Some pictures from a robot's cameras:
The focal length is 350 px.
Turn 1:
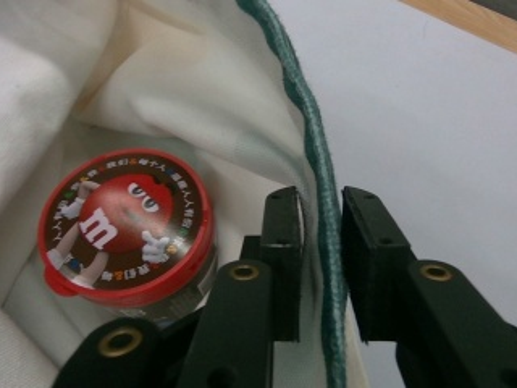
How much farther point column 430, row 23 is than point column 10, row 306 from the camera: 0.134 m.
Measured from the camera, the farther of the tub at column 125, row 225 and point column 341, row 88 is point column 341, row 88.
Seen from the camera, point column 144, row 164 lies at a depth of 0.152 m.
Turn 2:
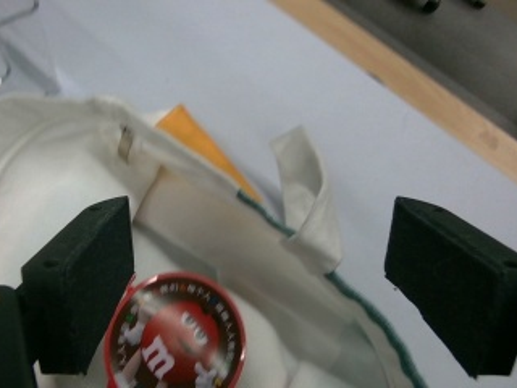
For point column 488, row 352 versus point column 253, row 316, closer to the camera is point column 488, row 352.
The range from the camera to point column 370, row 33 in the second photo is 1.468 m.
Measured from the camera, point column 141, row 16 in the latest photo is 0.337 m away.
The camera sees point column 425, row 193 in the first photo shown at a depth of 0.233 m.
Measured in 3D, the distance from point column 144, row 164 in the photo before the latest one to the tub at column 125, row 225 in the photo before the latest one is 0.029 m.
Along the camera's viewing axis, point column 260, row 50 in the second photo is 0.362 m out.
